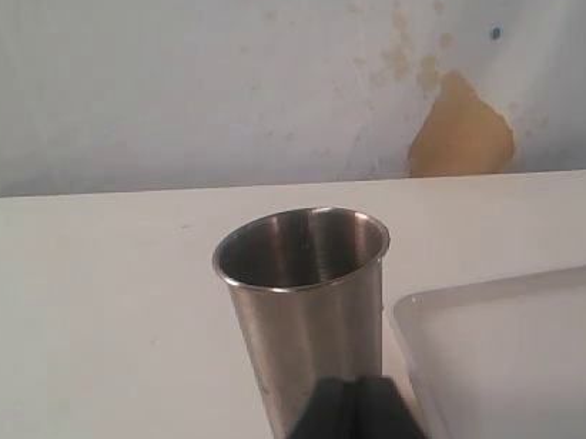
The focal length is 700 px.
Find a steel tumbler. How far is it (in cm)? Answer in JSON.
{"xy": [300, 304], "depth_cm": 30.3}
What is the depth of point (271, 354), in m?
0.33
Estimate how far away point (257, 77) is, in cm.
69.9
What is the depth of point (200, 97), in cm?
70.8
